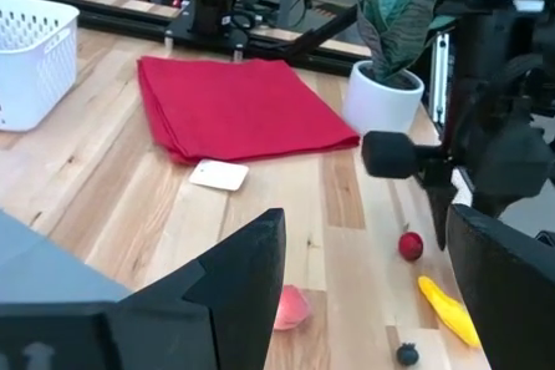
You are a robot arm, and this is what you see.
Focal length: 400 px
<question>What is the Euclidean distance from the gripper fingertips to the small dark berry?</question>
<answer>about 0.207 metres</answer>
